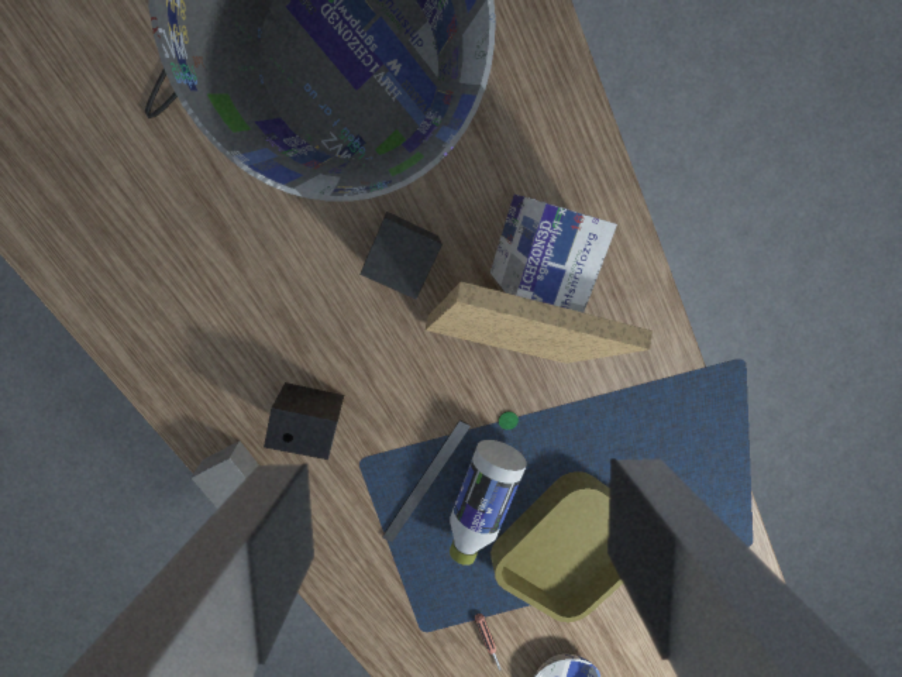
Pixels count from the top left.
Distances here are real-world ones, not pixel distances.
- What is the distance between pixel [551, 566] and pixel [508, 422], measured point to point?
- 8 inches.
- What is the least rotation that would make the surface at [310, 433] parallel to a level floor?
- 0°.
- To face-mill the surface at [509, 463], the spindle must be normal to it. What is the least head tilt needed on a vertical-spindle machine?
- 89°.
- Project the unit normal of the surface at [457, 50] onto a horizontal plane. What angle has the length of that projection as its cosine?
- 10°.
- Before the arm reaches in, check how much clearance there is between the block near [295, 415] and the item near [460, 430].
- 4 inches.
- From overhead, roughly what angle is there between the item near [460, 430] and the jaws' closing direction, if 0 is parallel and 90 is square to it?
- 58°.
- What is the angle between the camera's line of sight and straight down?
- 20°.
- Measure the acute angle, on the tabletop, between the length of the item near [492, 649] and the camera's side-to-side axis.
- 73°.
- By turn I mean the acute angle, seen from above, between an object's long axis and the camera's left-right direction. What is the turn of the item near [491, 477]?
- 72°.
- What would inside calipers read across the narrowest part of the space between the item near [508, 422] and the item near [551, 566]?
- 3 inches.
